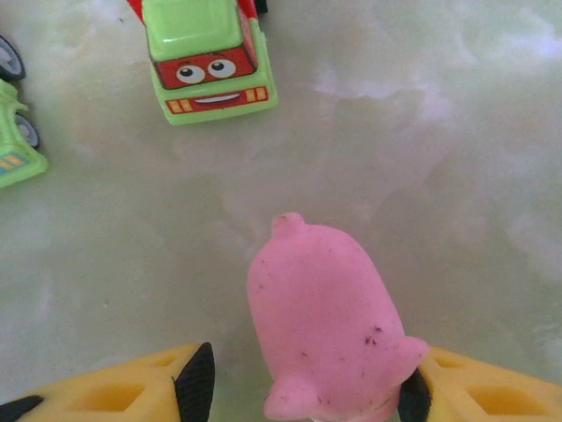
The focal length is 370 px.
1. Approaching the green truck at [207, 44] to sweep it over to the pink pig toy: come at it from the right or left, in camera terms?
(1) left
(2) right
(1)
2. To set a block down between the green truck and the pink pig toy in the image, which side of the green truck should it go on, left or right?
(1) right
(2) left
(1)
